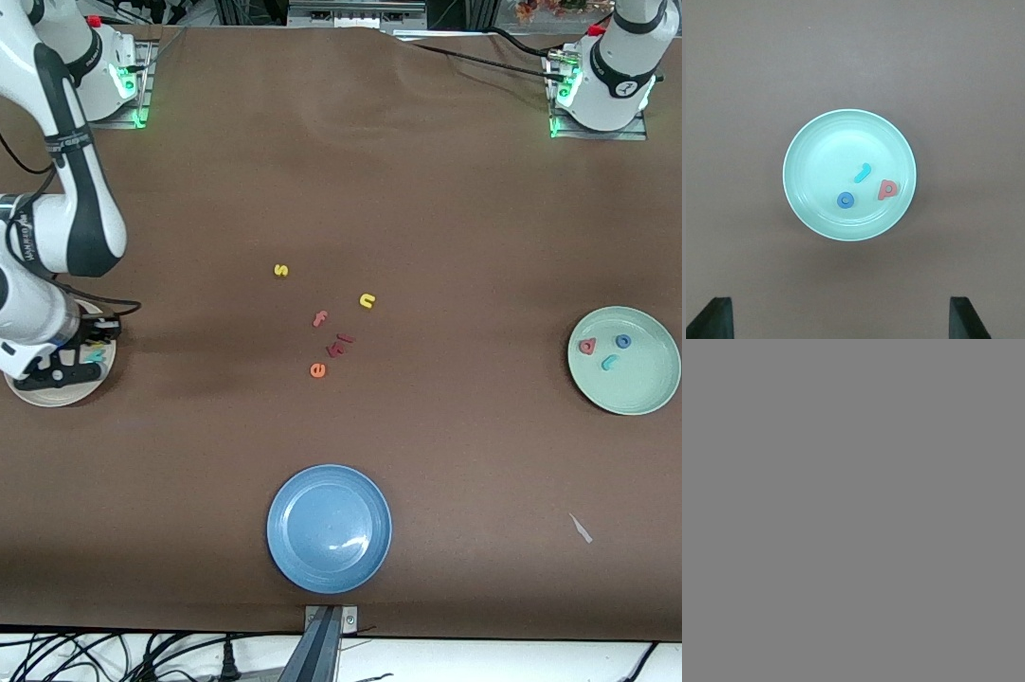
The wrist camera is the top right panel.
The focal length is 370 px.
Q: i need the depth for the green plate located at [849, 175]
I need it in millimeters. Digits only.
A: 566
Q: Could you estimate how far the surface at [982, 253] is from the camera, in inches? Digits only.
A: 23
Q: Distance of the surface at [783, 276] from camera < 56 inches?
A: yes
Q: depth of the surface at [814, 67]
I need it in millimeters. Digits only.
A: 551
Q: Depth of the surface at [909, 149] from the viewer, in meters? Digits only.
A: 0.54
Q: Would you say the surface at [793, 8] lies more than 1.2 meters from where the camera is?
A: no
